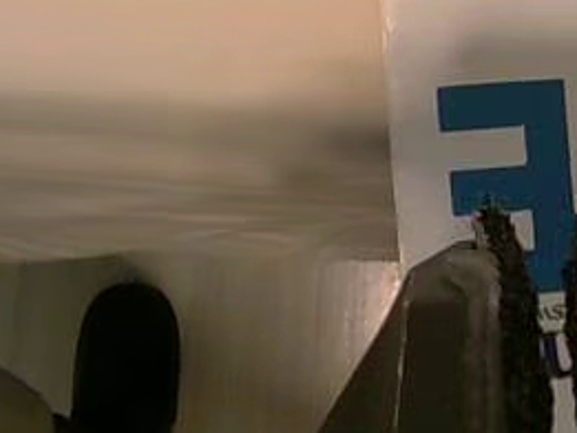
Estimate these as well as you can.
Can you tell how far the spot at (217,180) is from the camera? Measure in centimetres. 21.5 centimetres
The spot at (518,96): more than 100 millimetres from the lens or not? yes
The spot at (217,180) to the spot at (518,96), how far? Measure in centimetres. 8.0 centimetres
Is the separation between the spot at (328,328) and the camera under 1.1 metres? yes
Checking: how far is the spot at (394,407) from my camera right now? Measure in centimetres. 6.9 centimetres
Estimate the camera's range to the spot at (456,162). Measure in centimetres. 16.3 centimetres
